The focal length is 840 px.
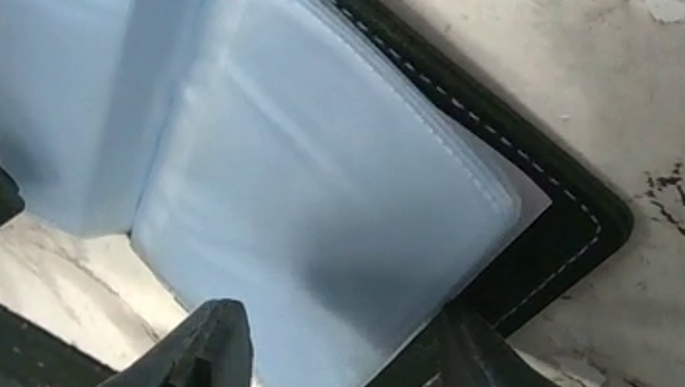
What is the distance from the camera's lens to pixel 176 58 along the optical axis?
0.145m

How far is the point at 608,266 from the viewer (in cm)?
12.6

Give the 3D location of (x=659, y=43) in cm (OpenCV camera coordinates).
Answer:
(4.0, -1.9, 10.3)

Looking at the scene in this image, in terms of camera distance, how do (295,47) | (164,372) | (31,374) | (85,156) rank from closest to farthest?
(164,372), (295,47), (85,156), (31,374)

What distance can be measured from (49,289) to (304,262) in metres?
0.143

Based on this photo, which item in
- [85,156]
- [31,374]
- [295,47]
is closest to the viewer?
[295,47]

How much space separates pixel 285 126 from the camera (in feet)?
0.451

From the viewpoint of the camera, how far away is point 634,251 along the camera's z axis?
0.122 metres

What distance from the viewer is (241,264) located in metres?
0.165

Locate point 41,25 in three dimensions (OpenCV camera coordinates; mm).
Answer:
(-52, -29, 147)

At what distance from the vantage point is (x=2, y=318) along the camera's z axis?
0.308m

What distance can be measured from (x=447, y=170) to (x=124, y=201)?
0.081 metres

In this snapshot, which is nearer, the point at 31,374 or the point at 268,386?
the point at 268,386

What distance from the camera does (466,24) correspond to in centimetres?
11.9

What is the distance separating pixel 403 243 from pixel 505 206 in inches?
0.82

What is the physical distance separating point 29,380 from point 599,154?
27.4 cm

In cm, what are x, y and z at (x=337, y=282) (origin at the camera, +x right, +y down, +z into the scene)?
(-0.1, 1.6, 14.7)

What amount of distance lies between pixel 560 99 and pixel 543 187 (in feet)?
0.042

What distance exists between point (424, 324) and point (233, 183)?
0.043 metres

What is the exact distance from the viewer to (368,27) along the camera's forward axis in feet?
0.409

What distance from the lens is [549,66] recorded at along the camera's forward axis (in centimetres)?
11.5

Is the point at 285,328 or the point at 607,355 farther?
the point at 285,328

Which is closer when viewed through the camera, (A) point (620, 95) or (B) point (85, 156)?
(A) point (620, 95)
